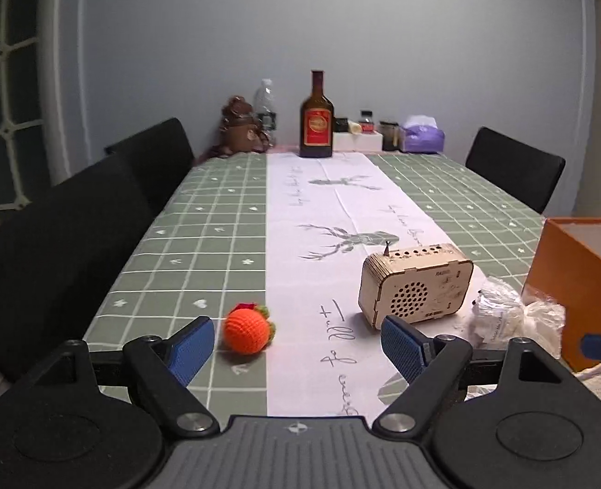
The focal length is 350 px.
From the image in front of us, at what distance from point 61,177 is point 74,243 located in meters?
0.96

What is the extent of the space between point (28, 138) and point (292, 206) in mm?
1250

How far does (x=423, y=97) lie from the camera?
1.07 m

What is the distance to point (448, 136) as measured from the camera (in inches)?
44.97

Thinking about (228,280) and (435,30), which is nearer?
(228,280)

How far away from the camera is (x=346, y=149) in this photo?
1.04m

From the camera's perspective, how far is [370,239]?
521 mm

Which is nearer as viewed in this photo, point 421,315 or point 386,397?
point 386,397

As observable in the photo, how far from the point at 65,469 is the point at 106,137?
1239 millimetres

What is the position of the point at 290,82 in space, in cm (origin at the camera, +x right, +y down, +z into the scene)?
(-3.2, -51.1, 101.7)

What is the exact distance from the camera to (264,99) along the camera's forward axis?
1012 millimetres

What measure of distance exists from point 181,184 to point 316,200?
325 millimetres

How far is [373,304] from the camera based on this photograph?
1.058ft

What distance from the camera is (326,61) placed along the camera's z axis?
1.00 metres

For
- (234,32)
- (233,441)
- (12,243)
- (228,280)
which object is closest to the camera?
(233,441)

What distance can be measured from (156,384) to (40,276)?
318 millimetres

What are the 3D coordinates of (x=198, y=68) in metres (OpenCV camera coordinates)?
(-0.320, -0.553, 0.964)

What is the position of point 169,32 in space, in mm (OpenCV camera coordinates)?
(-415, -669, 894)

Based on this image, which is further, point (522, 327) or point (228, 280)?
point (228, 280)

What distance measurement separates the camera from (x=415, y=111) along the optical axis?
3.588 feet

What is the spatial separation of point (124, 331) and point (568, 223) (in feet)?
1.71

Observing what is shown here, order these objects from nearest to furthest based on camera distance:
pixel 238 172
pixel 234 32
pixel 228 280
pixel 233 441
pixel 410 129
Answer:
pixel 233 441, pixel 228 280, pixel 238 172, pixel 234 32, pixel 410 129

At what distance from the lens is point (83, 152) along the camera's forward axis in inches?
40.72
